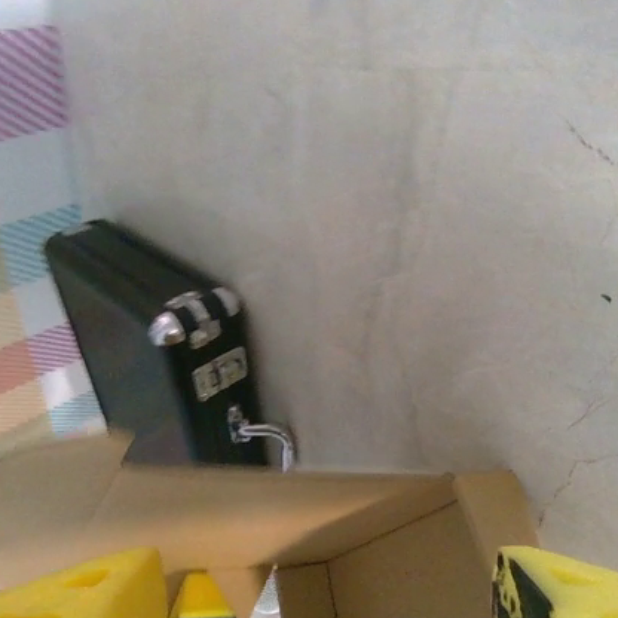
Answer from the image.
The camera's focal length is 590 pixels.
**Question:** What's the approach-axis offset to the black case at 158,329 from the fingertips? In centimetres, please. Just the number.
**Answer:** 26.8

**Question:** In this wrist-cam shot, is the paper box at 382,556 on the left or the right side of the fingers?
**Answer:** right

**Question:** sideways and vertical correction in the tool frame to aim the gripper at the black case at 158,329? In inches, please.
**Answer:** left by 4.1 / down by 2.9

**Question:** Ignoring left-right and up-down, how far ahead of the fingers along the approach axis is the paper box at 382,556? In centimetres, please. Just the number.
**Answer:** 20.4

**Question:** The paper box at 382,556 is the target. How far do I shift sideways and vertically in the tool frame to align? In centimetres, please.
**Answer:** right by 3.7 / down by 20.0

